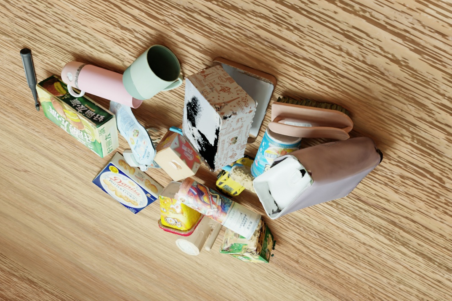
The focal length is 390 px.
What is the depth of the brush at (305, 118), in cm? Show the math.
Edge pixels: (271, 114), (353, 124)
Actual size across the view: about 15.3 cm
Size in the image = sqrt((353 - 271)^2 + (124 - 114)^2) = 83 px
Depth = focal length * actual size / size in the image = 390 * 15.3 / 83 = 71.9 cm
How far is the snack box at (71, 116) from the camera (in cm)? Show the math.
Edge pixels: (36, 84), (118, 144)
Actual size across the view: about 26.1 cm
Size in the image = sqrt((118 - 36)^2 + (144 - 84)^2) = 102 px
Depth = focal length * actual size / size in the image = 390 * 26.1 / 102 = 99.8 cm
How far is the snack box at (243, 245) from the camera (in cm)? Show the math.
Edge pixels: (221, 245), (274, 244)
Actual size across the view: about 14.8 cm
Size in the image = sqrt((274 - 221)^2 + (245 - 244)^2) = 53 px
Depth = focal length * actual size / size in the image = 390 * 14.8 / 53 = 108.9 cm
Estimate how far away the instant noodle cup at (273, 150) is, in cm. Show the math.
Edge pixels: (273, 132), (254, 177)
Actual size across the view: about 10.1 cm
Size in the image = sqrt((273 - 254)^2 + (177 - 132)^2) = 49 px
Depth = focal length * actual size / size in the image = 390 * 10.1 / 49 = 80.4 cm
